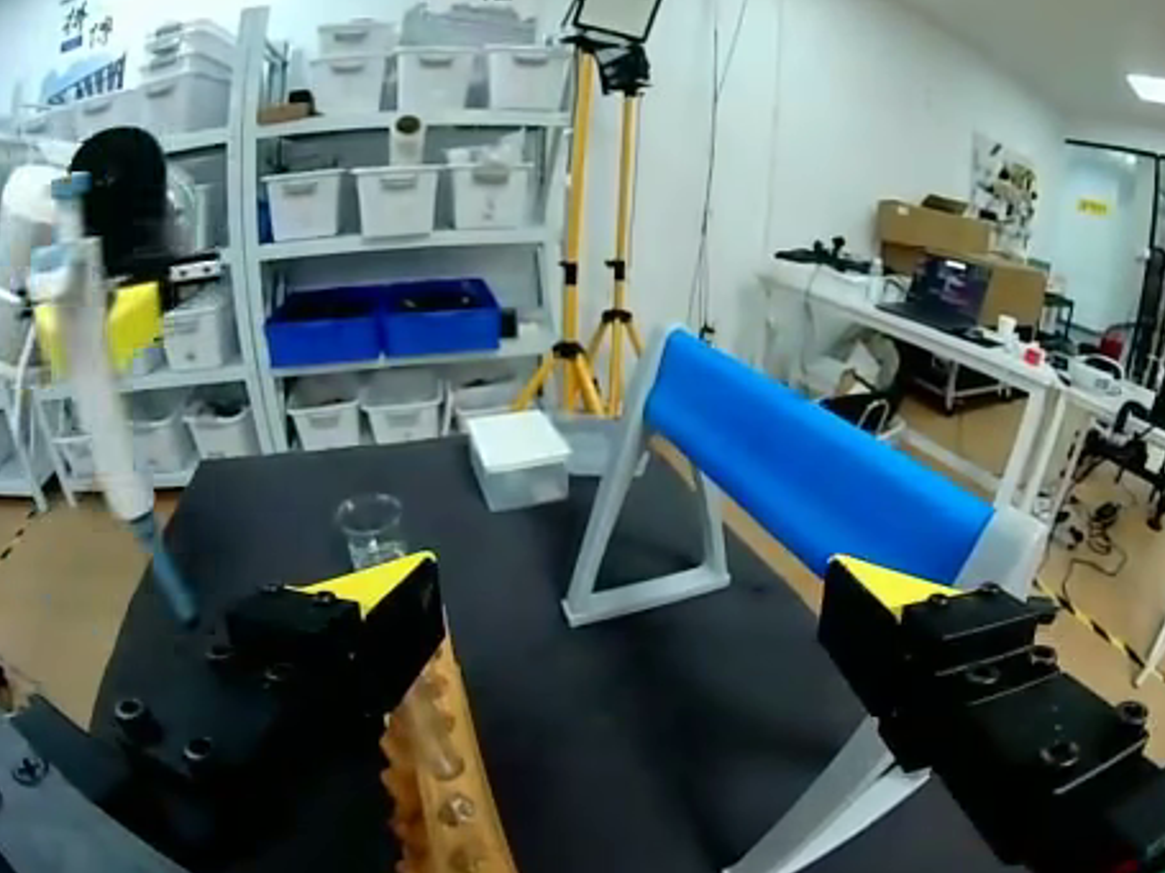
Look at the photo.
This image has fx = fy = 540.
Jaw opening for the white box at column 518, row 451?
About 0.107 metres.
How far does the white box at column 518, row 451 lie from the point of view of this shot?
About 0.615 metres.
